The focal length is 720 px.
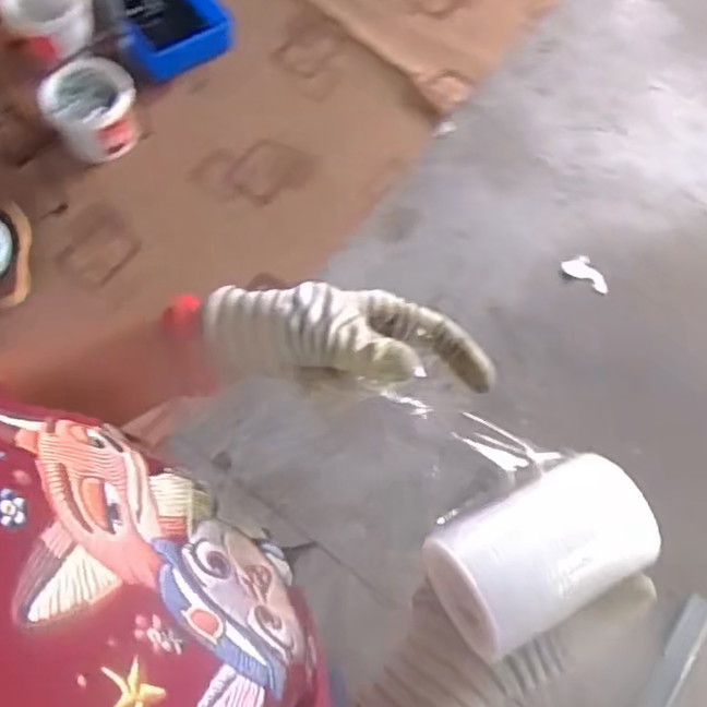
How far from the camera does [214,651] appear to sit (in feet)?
0.98

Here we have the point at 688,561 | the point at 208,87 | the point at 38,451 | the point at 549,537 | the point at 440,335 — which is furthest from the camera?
the point at 208,87

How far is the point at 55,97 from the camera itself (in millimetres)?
1616

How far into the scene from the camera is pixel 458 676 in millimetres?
367

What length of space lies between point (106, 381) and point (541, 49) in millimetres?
1860

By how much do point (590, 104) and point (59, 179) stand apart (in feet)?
4.45

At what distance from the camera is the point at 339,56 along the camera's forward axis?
6.155 feet

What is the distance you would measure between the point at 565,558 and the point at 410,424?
1.12 meters

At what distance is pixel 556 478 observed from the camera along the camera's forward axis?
378 millimetres

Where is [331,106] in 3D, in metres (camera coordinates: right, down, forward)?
(-0.058, -0.636, 1.847)

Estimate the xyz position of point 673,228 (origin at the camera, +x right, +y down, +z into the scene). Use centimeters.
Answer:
(79.1, -30.8, 177.1)

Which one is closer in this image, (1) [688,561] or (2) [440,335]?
(2) [440,335]

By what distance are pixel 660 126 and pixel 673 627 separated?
1.27 meters

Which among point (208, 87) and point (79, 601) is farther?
point (208, 87)

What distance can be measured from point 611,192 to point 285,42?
3.015 ft

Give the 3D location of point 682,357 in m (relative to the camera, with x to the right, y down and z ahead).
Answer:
(0.766, 0.009, 1.671)

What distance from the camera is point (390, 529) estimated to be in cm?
143.4

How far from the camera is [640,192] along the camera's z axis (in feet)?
5.93

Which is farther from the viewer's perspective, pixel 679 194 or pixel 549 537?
pixel 679 194

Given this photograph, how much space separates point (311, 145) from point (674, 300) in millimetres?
954

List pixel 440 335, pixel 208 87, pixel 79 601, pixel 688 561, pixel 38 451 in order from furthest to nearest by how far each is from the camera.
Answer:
pixel 208 87 > pixel 688 561 > pixel 440 335 > pixel 38 451 > pixel 79 601

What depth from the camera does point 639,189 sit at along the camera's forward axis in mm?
1814

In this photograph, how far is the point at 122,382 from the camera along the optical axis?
0.43 metres
